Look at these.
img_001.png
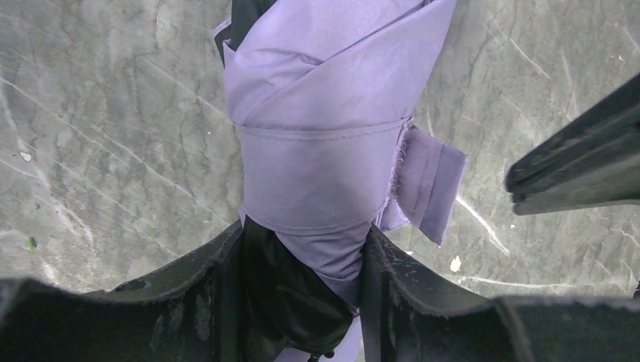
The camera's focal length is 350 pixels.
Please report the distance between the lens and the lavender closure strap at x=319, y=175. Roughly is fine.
10 centimeters
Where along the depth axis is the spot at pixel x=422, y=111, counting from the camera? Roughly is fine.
16 centimeters
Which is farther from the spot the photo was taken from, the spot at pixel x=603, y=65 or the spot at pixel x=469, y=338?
the spot at pixel x=603, y=65
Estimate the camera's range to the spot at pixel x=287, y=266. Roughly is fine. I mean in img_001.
11 centimeters
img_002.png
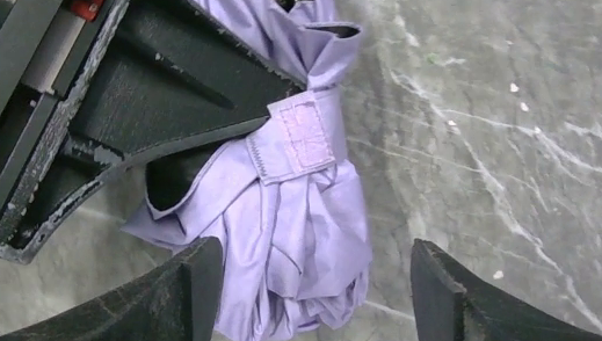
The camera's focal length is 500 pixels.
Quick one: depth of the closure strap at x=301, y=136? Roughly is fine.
20 centimeters
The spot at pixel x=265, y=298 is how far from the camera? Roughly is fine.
19 centimeters
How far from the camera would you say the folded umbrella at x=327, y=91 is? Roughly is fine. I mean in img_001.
9 centimeters
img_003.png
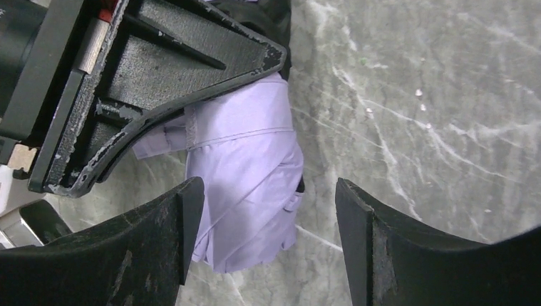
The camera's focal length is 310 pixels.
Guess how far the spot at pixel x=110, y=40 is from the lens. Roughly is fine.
13 centimeters
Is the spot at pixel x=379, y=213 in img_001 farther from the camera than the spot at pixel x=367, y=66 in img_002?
no
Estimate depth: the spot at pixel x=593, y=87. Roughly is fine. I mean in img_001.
18 centimeters
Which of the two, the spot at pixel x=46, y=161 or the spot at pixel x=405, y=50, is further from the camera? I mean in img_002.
the spot at pixel x=405, y=50
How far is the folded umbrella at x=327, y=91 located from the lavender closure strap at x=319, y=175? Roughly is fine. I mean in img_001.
2 centimeters
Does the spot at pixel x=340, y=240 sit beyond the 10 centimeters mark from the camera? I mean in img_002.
yes
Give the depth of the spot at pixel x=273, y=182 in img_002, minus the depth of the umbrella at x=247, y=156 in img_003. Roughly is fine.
3 centimeters
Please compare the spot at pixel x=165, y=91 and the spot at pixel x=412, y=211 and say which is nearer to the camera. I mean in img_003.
the spot at pixel x=165, y=91
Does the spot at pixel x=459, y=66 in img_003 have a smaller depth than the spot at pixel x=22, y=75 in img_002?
no
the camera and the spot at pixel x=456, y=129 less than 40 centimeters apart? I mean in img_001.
yes
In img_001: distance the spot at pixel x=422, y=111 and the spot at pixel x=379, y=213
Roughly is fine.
7 centimeters
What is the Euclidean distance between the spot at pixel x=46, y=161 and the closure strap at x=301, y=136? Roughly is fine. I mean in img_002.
9 centimeters
